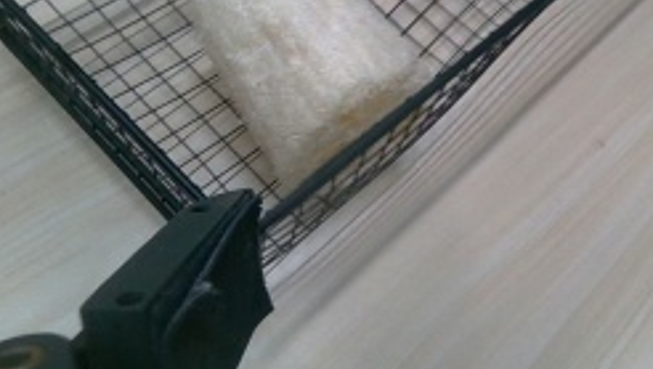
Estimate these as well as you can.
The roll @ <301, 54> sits 0.195 meters from the camera.
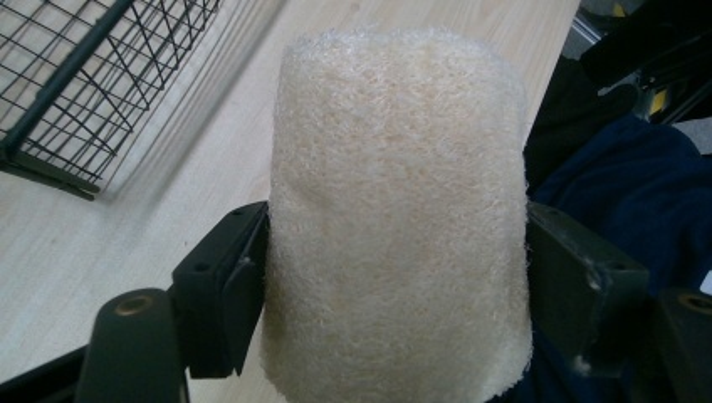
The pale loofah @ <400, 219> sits 0.073 meters from the camera.
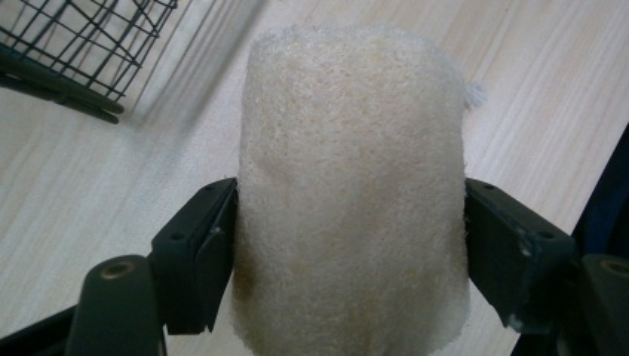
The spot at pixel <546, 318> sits 0.068 meters from the camera.
